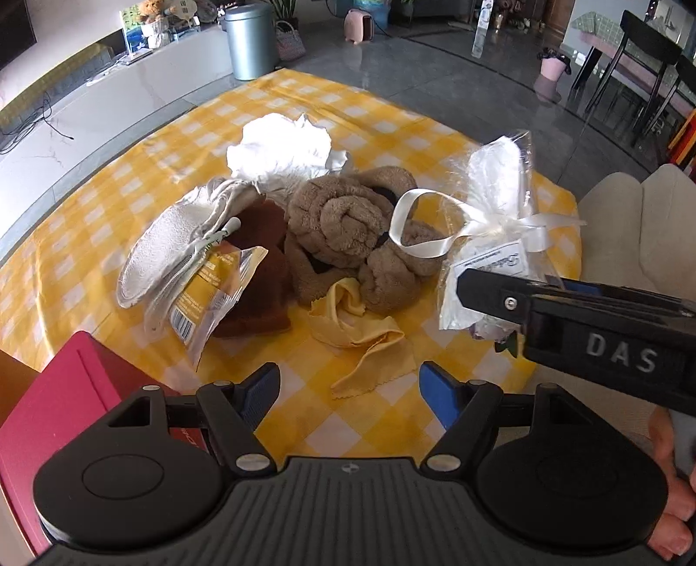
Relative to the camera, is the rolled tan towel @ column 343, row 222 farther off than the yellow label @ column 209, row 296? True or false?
True.
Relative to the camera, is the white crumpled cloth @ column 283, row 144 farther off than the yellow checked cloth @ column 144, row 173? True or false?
False.
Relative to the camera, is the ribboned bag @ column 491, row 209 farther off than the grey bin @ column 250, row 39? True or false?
False.
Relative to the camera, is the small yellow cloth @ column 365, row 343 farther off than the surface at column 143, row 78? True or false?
False.
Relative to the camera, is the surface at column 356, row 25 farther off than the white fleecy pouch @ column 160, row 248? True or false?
True.
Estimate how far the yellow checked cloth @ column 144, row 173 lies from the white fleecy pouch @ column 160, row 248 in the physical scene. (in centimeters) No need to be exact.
17 centimeters.
